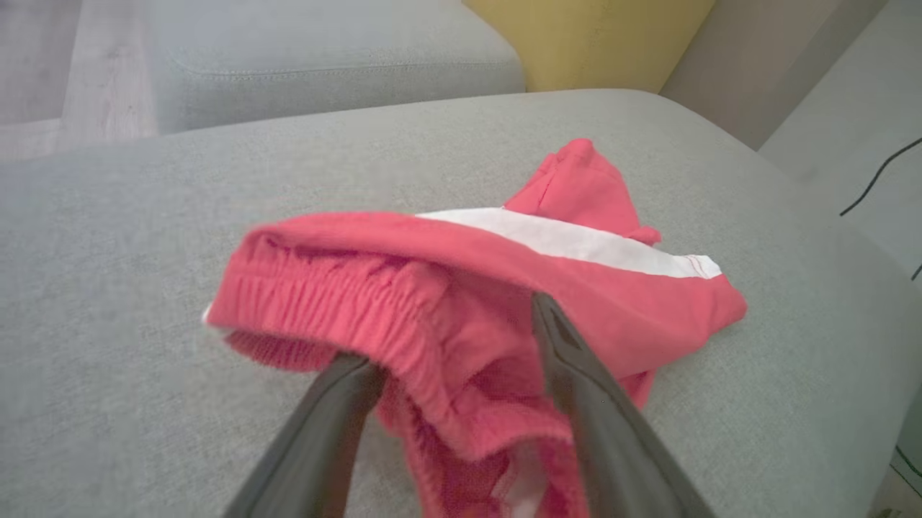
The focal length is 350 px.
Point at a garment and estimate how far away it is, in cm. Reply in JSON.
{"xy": [401, 288], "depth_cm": 9.6}
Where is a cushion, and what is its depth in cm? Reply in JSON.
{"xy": [254, 60], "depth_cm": 42.0}
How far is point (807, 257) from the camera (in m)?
0.329
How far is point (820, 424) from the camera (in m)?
0.220
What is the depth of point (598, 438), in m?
0.064
